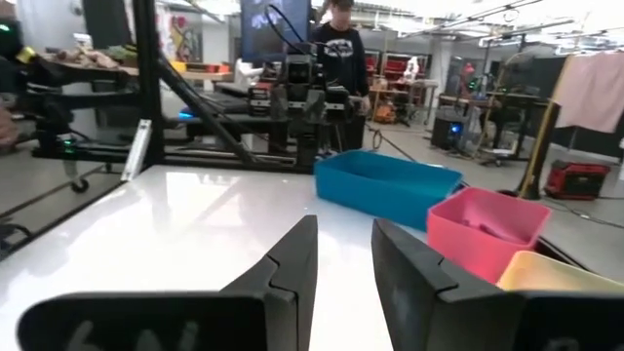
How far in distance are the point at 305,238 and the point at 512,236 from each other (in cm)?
56.2

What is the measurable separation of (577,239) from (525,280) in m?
2.258

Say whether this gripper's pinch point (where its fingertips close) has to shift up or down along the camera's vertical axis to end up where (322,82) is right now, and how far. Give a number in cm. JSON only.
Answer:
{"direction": "up", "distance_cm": 19.6}

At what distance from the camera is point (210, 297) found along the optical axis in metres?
0.036

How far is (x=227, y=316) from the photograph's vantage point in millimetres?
36

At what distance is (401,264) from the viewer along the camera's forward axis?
0.077 metres

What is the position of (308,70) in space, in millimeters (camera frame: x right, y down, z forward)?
(-11, -193, 574)

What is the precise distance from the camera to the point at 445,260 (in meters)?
0.071

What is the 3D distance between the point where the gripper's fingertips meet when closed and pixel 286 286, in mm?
51

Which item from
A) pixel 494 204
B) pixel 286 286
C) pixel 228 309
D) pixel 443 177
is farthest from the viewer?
pixel 443 177

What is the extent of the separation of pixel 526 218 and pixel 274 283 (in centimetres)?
58.2

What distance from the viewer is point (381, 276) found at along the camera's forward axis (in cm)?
9.1

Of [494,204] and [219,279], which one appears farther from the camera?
[494,204]

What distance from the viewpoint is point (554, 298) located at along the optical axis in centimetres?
3.7

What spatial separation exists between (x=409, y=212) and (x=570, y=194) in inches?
125.23

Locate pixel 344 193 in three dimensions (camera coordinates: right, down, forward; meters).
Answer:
(0.060, 0.033, 0.634)

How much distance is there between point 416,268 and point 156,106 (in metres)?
0.786

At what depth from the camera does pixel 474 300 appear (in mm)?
50

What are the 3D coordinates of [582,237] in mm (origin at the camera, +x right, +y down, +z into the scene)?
(1773, 400, 2068)

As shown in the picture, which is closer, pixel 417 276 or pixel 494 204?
pixel 417 276

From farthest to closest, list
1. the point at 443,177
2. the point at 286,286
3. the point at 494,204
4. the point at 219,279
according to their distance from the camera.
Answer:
1. the point at 443,177
2. the point at 494,204
3. the point at 219,279
4. the point at 286,286

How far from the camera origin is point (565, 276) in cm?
33.4

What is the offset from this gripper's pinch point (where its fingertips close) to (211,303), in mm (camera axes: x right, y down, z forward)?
(-22, -4, -74)

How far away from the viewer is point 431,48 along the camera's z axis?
14.463 ft

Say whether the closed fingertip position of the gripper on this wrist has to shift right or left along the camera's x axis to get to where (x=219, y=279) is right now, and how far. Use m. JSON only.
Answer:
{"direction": "left", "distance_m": 0.131}

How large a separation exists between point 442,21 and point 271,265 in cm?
502.1

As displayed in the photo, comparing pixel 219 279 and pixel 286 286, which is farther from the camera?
pixel 219 279
